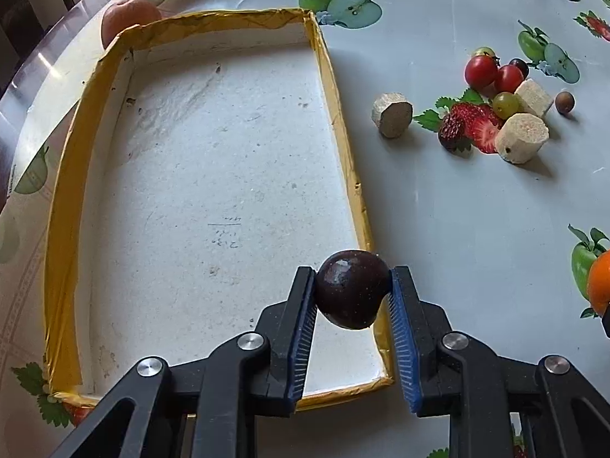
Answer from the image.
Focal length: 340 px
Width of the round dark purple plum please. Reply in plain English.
I'd estimate 25 mm.
